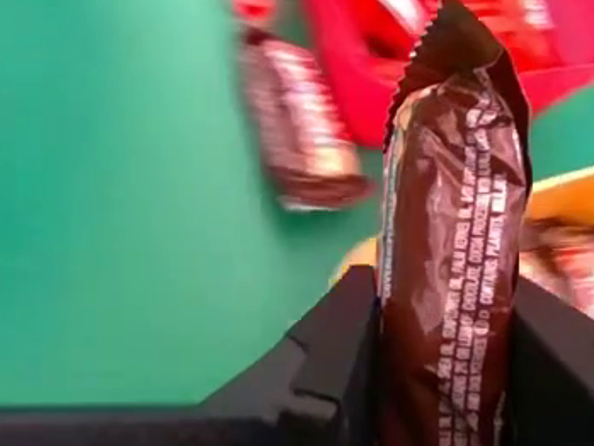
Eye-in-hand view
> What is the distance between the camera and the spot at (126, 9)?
~27.4 cm
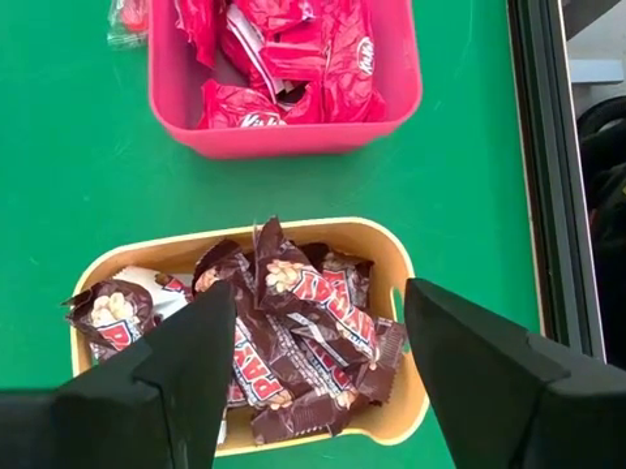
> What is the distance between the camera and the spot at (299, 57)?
~23.1 cm
